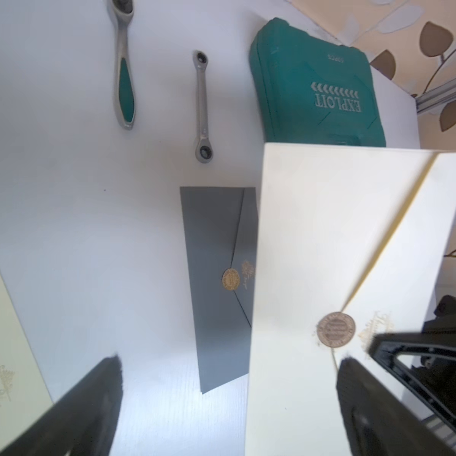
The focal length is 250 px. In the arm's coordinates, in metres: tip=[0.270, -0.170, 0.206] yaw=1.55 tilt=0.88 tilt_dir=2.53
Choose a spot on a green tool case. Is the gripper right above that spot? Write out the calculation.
Green tool case: pixel (309, 78)
Where the gripper would land: (123, 320)
Error right in the picture ≈ 0.210 m
Error up in the picture ≈ 0.304 m
Picture right, in the arm's axes = (cos(yaw), sin(yaw)) = (cos(1.55), sin(1.55)) = (0.021, 1.000)
Picture up, in the arm's axes = (-sin(yaw), cos(yaw)) = (-1.000, 0.021)
Move = error right · picture right + error up · picture up = 0.210 · (0.021, 1.000) + 0.304 · (-1.000, 0.021) = (-0.300, 0.216) m
Goal = tip + move = (0.270, -0.170) + (-0.300, 0.216) = (-0.030, 0.046) m
Length of the move = √((-0.300)² + 0.216²) = 0.370 m
Lined up (within 0.02 m)? 0.370 ≥ 0.02, so no
